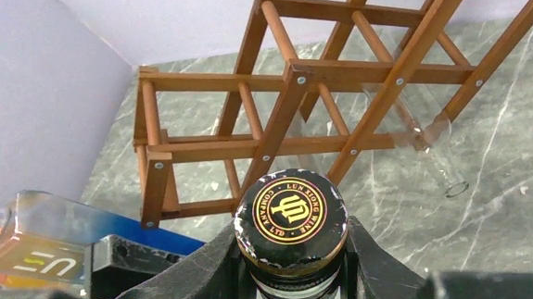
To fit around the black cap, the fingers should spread 2.9 cm.
